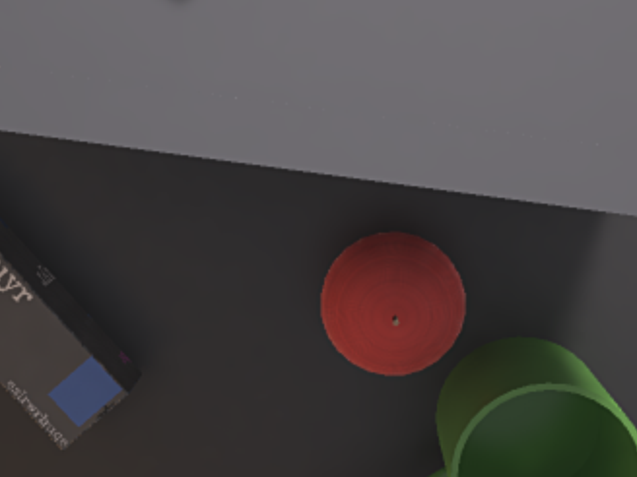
What distance separates pixel (82, 375) from the camera?

By my estimate, pixel (82, 375) is 54.3 centimeters from the camera.

Report the depth value at the mug seen at (531, 458).

By my estimate, the mug seen at (531, 458) is 57.8 centimeters from the camera.

Need the closer of pixel (439, 194) and pixel (152, 78) to the camera.

Measured from the camera, the closer of pixel (439, 194) and pixel (152, 78) is pixel (152, 78).

Which is closer: pixel (284, 41), pixel (542, 419)?

Checking pixel (284, 41) against pixel (542, 419), the one with less depth is pixel (284, 41).

The mug seen at (531, 458) to pixel (439, 194), how far?

Measured point to point, the mug seen at (531, 458) and pixel (439, 194) are 14.7 centimeters apart.

depth check: pixel (383, 68) beyond pixel (160, 163)? (Y/N)

N

